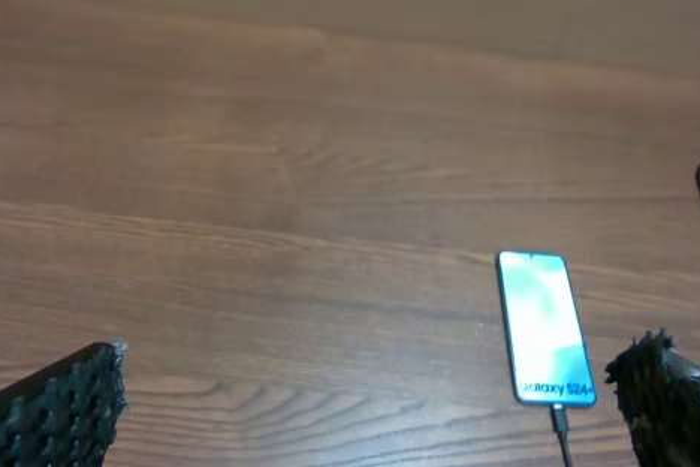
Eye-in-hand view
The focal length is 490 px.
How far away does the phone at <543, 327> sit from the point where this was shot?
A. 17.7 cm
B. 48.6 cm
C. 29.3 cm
B

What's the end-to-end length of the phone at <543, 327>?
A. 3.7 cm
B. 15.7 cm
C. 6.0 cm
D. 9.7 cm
B

